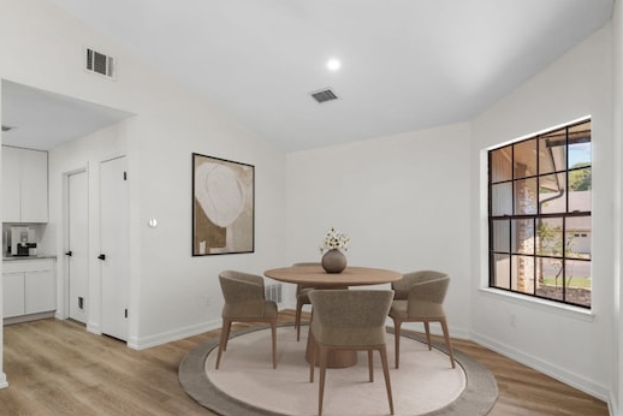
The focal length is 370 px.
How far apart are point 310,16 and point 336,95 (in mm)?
1132

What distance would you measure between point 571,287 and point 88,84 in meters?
4.65

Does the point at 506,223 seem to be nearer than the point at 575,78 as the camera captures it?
No

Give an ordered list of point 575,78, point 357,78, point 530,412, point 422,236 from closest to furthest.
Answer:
1. point 530,412
2. point 575,78
3. point 357,78
4. point 422,236

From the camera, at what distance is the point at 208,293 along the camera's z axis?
4.38 metres

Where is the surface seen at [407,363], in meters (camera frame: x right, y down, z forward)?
(0.85, 1.39, 3.28)

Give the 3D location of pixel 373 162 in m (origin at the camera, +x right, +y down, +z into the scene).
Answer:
(0.80, -0.58, 4.90)

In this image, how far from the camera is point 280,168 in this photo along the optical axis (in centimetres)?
565

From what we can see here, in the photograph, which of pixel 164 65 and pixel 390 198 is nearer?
pixel 164 65

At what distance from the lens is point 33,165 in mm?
5015

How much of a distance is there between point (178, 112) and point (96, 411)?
119 inches

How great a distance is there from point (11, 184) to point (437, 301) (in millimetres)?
5479

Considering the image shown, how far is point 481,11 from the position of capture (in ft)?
9.00

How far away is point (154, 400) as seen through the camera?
2531 mm

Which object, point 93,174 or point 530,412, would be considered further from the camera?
point 93,174

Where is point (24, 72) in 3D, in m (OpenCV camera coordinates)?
(-2.32, -1.09, 2.93)

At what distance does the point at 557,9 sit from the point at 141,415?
3897mm

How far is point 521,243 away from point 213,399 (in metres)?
3.19

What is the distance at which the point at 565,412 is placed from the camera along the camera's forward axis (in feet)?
8.12

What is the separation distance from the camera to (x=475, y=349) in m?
3.77

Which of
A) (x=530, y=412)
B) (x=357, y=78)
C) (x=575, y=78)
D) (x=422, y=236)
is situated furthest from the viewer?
(x=422, y=236)

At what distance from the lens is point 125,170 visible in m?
3.98

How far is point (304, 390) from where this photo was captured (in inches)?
107
